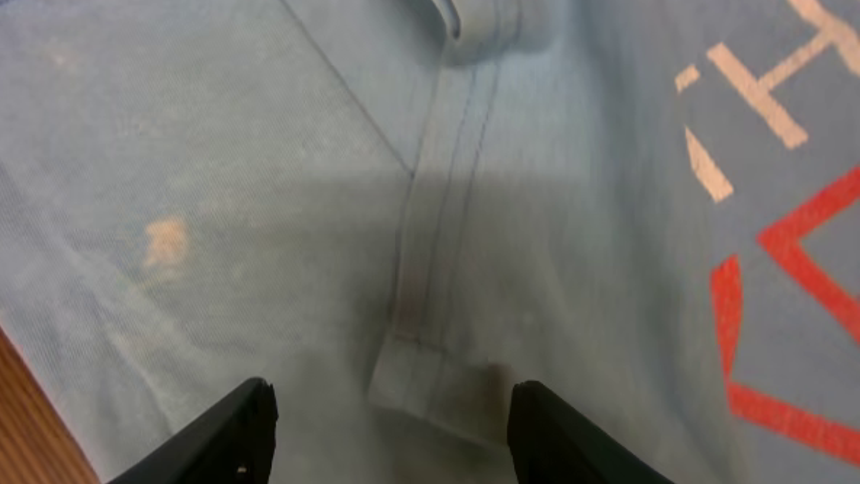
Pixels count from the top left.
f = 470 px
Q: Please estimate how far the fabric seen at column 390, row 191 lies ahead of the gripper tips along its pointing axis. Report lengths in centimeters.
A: 4.9 cm
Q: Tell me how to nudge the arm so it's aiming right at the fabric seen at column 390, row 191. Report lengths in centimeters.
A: 0.0 cm to the left, 2.8 cm up
